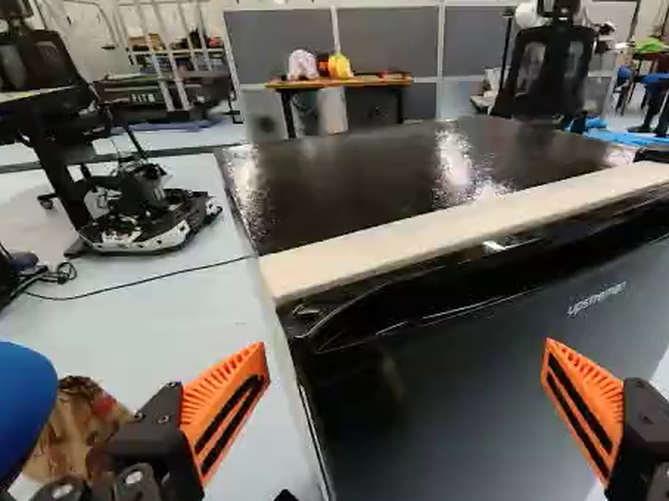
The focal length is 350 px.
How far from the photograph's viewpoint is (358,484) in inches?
8.70

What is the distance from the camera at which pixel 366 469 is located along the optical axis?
0.216 m

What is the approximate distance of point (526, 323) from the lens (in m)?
0.210

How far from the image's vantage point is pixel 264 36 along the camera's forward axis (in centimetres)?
277.4

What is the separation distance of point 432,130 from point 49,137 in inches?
78.99

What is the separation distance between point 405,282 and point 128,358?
1419mm

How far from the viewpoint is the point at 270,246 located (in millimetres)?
226

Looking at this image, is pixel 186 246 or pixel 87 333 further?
pixel 186 246

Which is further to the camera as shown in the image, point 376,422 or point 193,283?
point 193,283

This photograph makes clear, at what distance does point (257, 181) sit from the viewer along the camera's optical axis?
34.0 centimetres

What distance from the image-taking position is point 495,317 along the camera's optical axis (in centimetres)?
19.5

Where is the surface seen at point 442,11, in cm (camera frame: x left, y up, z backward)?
(-81.9, 180.0, -264.5)

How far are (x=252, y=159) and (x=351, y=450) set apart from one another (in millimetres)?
307

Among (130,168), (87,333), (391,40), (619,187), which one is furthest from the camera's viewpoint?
(391,40)

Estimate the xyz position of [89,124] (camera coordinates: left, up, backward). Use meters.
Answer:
(1.362, 0.704, -2.316)

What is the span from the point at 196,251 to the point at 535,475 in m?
1.907

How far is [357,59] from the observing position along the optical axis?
9.239 ft

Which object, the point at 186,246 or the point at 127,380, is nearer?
the point at 127,380

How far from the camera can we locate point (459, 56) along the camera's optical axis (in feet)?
9.183

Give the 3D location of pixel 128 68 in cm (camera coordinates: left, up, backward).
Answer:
(297.8, 267.9, -601.1)

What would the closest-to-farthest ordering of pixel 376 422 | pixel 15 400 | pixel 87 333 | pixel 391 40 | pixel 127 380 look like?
pixel 376 422, pixel 15 400, pixel 127 380, pixel 87 333, pixel 391 40

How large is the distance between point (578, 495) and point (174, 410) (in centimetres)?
69.2

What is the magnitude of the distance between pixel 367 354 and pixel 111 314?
1.693m
